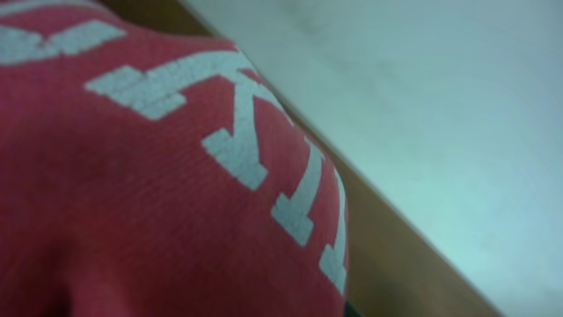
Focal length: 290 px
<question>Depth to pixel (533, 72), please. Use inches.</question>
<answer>13.9 in</answer>
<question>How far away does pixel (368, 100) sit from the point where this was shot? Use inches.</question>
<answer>18.3 in</answer>
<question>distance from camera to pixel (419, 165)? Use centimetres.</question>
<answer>52.1 cm</answer>
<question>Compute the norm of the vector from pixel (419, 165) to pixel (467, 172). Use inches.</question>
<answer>3.0 in</answer>
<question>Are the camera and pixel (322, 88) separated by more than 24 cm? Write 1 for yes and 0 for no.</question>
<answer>1</answer>
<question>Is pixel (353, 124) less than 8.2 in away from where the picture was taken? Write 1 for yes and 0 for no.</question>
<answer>0</answer>
